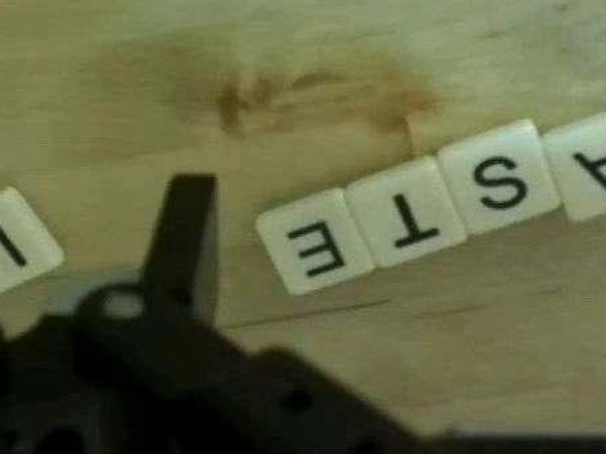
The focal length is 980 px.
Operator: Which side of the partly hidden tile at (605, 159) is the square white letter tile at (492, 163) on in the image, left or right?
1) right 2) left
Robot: 2
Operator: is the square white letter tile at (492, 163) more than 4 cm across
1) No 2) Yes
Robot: 1
